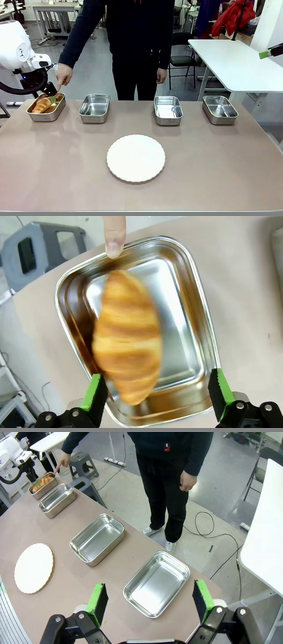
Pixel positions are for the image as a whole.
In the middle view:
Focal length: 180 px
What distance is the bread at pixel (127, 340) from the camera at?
155 mm.
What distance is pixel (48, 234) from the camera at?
658 mm.
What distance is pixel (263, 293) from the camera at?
192 mm.
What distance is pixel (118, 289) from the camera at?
153 mm.
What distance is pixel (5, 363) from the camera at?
1308 mm.
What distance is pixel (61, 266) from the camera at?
202 mm.
